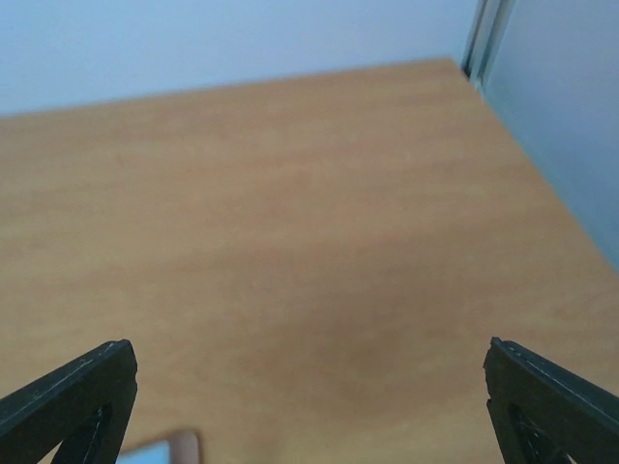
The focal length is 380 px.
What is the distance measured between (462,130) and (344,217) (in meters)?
0.170

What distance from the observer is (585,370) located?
9.38 inches

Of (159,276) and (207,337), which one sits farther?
(159,276)

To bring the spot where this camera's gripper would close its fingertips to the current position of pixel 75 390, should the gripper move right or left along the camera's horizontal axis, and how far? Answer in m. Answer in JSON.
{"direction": "left", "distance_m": 0.045}

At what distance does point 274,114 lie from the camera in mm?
424

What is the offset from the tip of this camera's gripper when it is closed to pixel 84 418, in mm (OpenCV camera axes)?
(-45, 4, -20)

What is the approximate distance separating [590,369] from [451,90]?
1.050ft

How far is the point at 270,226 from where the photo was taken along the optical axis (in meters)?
0.325

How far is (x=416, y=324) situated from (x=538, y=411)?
19.5cm

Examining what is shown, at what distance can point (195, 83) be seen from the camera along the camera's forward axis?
0.477 meters

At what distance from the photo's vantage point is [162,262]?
12.09 inches

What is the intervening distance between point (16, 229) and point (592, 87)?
525 millimetres

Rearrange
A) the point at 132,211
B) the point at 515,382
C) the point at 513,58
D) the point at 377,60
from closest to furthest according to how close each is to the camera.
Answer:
the point at 515,382, the point at 132,211, the point at 513,58, the point at 377,60

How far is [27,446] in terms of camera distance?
6.1 cm

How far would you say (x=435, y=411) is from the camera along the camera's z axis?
0.228m

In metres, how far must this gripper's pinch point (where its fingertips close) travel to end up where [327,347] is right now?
0.168

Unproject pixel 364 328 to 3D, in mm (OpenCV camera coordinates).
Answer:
(40, 69, 264)

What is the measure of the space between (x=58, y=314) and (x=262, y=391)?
6.63 inches

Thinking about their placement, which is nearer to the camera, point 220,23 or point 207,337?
point 207,337

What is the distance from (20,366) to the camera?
25.9 centimetres

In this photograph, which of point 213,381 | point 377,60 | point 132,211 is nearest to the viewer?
point 213,381

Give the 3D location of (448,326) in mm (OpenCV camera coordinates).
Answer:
(98, 67, 262)

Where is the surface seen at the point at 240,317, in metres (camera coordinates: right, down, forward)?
(-0.048, 0.064, 0.274)

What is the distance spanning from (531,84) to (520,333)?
28.5 centimetres

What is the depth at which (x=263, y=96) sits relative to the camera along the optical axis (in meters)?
0.449

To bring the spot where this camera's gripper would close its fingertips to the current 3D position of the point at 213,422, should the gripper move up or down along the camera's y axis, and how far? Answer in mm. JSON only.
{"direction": "down", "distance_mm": 85}

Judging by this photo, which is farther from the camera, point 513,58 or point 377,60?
point 377,60
